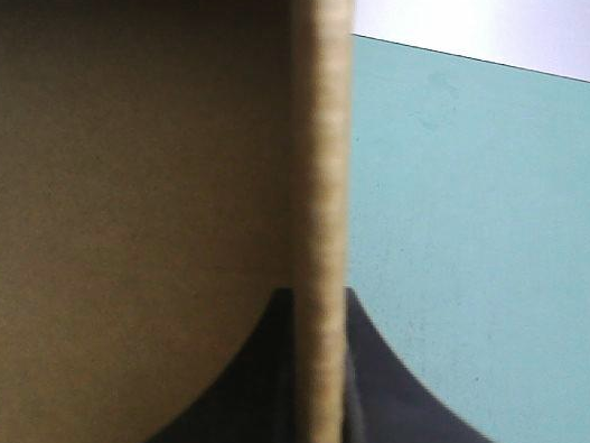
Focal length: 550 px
Give the 3D distance separating the point at (589, 153) and the point at (532, 340). Give it in cm. Answer in JSON.
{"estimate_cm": 22.7}
What is the depth value of the point at (377, 358) (cm)? Answer in JSON.
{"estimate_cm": 9.1}
Compare the point at (393, 325) with the point at (477, 31): which one is closer to the camera? Answer in JSON.
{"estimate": "point at (393, 325)"}
Guess how far the point at (384, 323) is from the lens. Give it in cm. Answer in JSON.
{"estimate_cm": 49.0}
